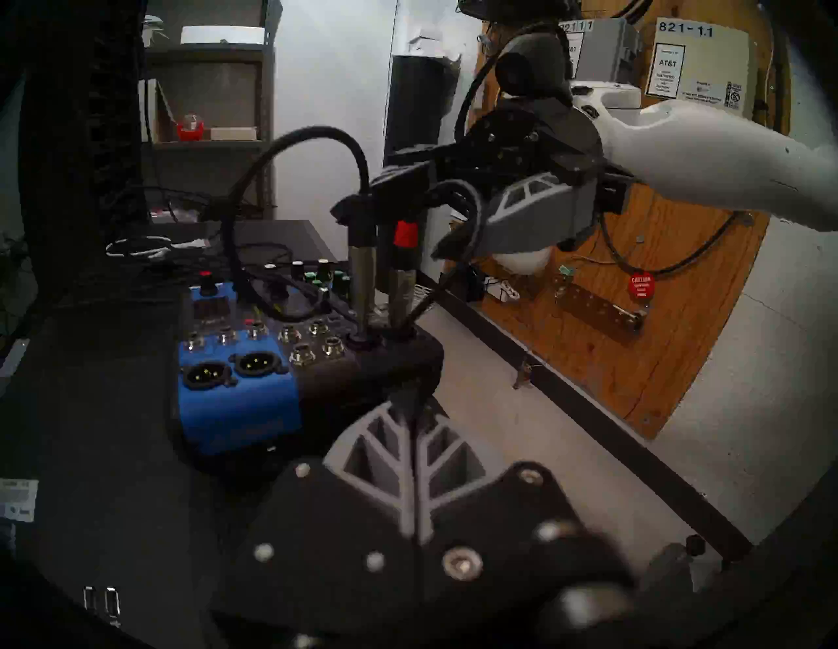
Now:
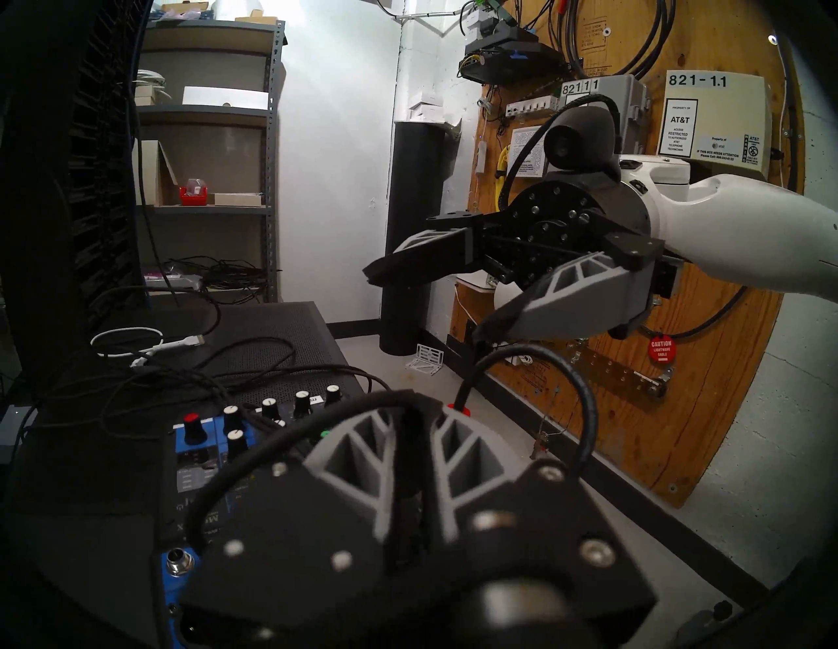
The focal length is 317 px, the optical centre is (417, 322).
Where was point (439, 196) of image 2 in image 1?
[436, 133]
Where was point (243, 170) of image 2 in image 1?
[239, 106]
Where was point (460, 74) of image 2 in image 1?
[459, 9]
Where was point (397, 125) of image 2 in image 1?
[395, 59]
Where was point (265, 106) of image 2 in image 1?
[261, 41]
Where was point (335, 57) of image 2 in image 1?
out of view
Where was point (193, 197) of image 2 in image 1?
[190, 132]
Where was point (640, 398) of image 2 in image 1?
[618, 332]
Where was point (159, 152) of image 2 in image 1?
[157, 90]
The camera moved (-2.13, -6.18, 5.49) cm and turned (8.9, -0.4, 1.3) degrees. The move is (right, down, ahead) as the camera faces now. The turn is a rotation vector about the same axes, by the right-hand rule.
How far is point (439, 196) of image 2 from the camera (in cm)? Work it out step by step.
Match in image 1: (436, 133)
Lens distortion: small
Without the rotation = (436, 133) rotated by (-8.9, 0.4, -1.3) degrees = (433, 194)
Shift in x = 433 - 439 = -6 px, too small to triangulate
Depth by eye ≈ 166.9 cm
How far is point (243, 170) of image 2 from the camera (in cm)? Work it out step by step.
Match in image 1: (239, 106)
Lens distortion: too large to triangulate
Depth by eye ≈ 140.3 cm
